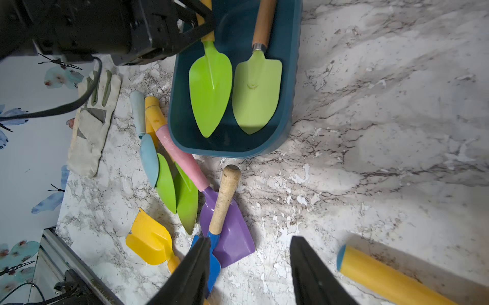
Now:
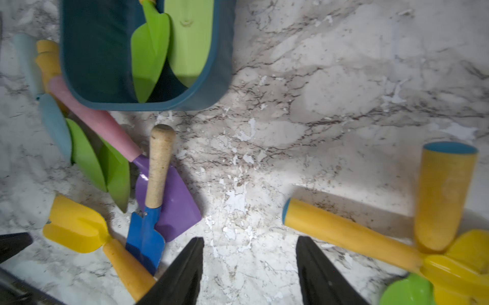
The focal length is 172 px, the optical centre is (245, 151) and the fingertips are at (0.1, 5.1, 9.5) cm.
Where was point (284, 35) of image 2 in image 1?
[338, 95]
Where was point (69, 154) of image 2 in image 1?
[155, 180]
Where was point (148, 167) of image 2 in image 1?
[216, 199]
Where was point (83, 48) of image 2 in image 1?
[180, 106]
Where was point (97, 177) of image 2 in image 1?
[171, 200]
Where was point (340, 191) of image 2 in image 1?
[401, 245]
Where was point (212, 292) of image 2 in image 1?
out of view
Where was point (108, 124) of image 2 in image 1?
[190, 161]
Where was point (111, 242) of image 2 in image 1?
[174, 258]
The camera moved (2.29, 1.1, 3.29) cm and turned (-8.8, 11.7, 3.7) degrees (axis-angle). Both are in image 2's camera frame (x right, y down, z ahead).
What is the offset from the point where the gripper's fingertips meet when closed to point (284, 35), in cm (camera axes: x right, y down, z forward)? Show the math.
Same point in image 1: (338, 95)
Lens distortion: small, but non-square pixels can throw off triangulation
Depth by eye: about 17.3 cm
Right of the camera: about 3.9 cm
Down from the camera: about -10.9 cm
Offset = (right, down, depth) - fingertips = (3.9, -10.9, 17.3) - (0.1, 5.1, 9.5) = (3.8, -16.0, 7.8) cm
Is that point where the fingertips would close? no
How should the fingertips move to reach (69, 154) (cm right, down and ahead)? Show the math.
Same point in image 1: (155, 180)
Lens distortion: small
With the camera's turn undone = (155, 180) rotated by (8.8, -11.7, -3.7) degrees = (108, 163)
Disparity in x = 108 - 69 = 39 px
Pixels from centre = 108 - 245 = -137 px
Depth = (focal length * move right - pixels from centre * move ahead) / disparity = (172 * 2.29 - (-137) * 3.29) / 39 = (393.88 - (-450.73)) / 39 = 844.61 / 39 = 21.7 cm
Right of the camera: about -22.4 cm
Down from the camera: about 0.4 cm
Offset = (right, down, depth) - fingertips = (-22.4, 0.4, 21.7) - (0.1, 5.1, 9.5) = (-22.5, -4.7, 12.2) cm
Is that point where the fingertips would close? no
